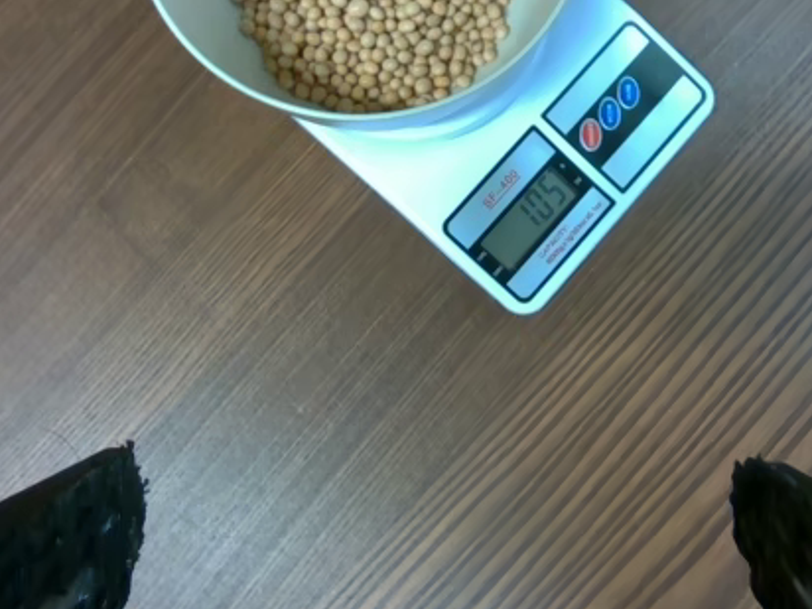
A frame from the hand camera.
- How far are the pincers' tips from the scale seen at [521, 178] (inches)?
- 8.9 in
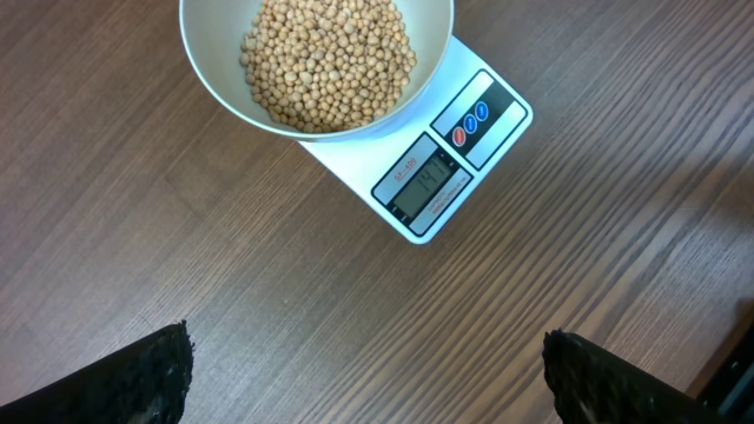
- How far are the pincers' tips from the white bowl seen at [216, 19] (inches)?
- 9.9 in
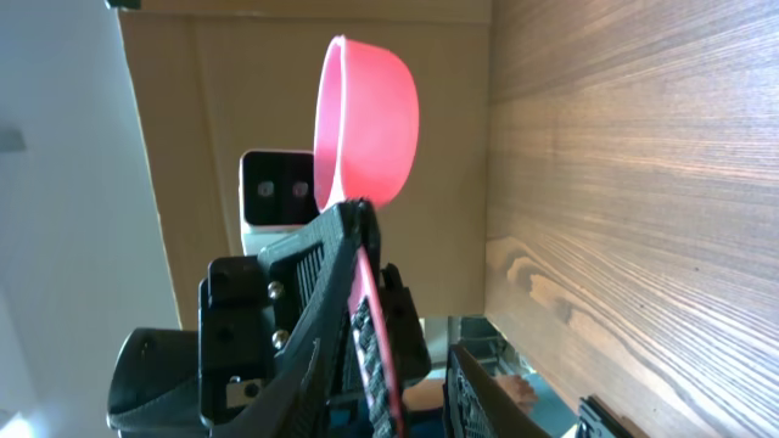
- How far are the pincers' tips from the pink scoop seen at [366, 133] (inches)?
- 3.3 in
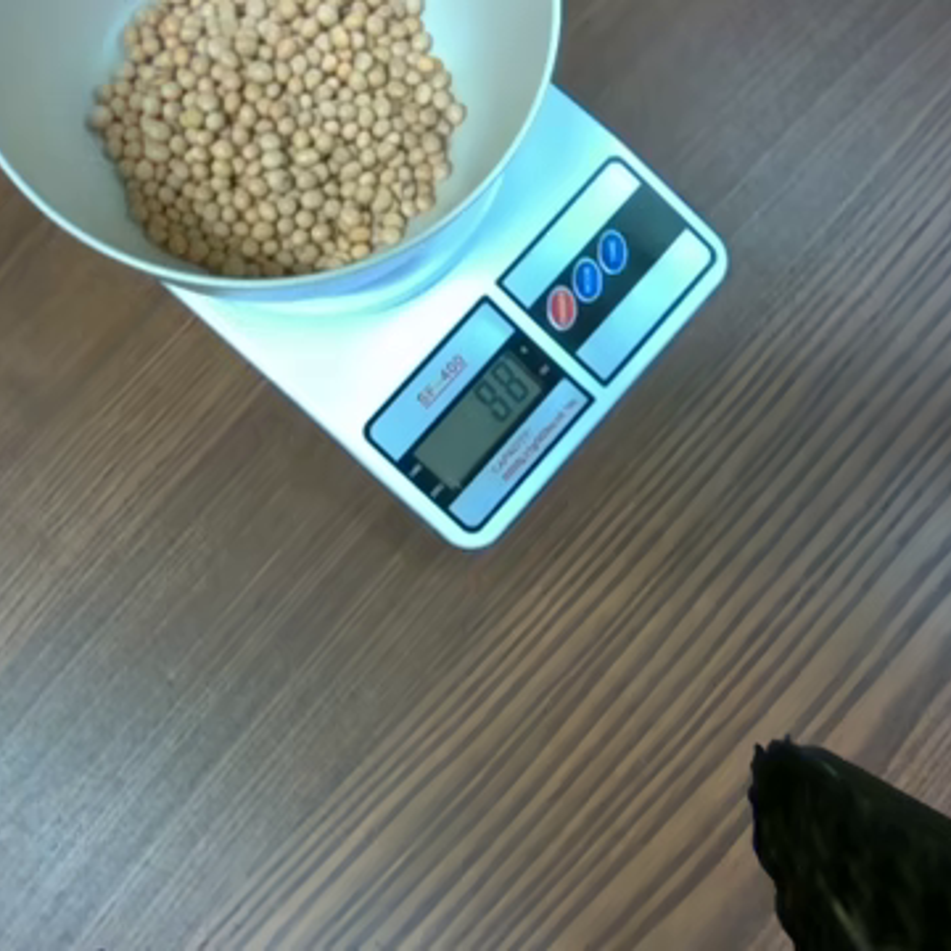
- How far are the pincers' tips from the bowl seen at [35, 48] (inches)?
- 10.1 in
